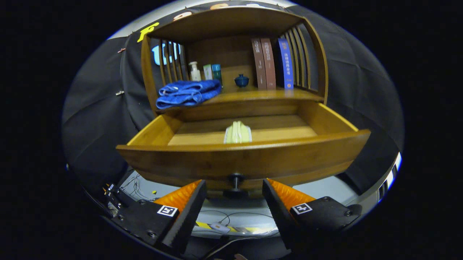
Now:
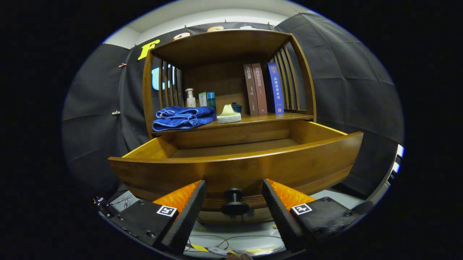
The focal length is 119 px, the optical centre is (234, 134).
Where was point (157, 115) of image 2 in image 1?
[160, 93]
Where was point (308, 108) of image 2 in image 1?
[319, 89]
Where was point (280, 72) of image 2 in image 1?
[291, 49]
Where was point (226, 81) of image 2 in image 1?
[232, 53]
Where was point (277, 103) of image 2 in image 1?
[287, 78]
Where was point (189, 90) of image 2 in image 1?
[193, 63]
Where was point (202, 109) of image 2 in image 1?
[206, 84]
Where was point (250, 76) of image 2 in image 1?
[258, 49]
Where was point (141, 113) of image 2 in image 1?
[144, 89]
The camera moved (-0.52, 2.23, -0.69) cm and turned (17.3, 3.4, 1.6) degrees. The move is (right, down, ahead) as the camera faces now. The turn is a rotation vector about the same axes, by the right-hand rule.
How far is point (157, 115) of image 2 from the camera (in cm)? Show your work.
In image 1: (160, 93)
Lens distortion: too large to triangulate
Depth by eye ~ 32.7 cm
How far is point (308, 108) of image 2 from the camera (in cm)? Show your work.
In image 1: (319, 89)
Lens distortion: too large to triangulate
Depth by eye ~ 33.1 cm
